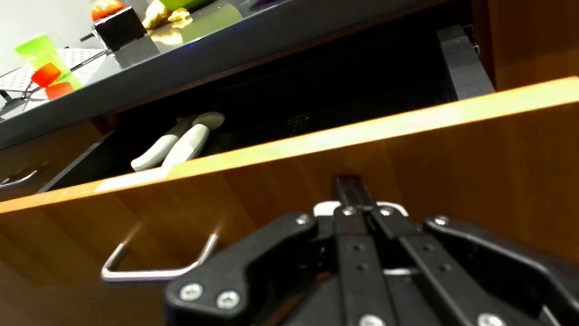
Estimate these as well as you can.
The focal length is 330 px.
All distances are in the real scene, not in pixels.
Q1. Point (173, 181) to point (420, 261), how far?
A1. 142 mm

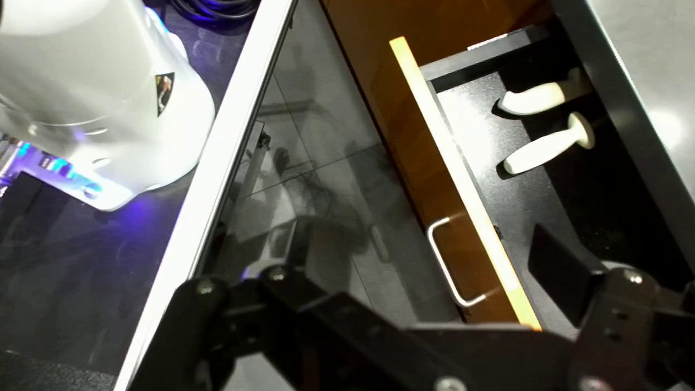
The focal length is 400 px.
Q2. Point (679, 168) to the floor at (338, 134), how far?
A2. 979 mm

